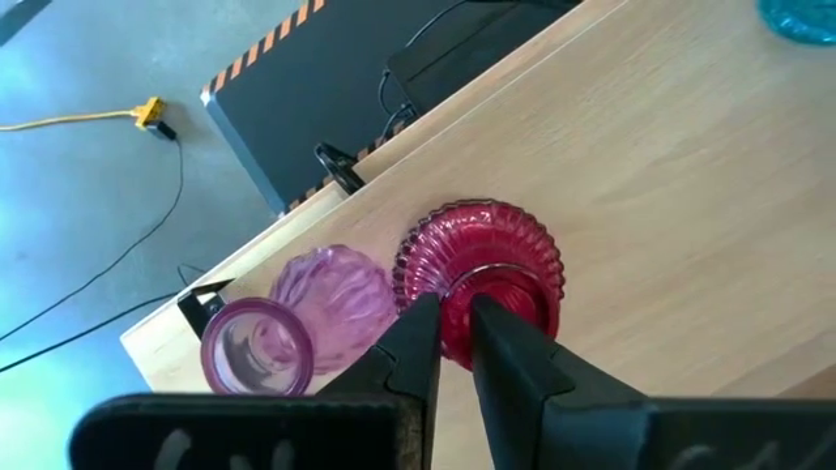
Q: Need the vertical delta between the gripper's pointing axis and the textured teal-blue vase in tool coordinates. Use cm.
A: Roughly 8.2 cm up.
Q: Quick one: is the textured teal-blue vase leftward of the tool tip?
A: no
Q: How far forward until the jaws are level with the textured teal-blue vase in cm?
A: Approx. 12.0 cm.
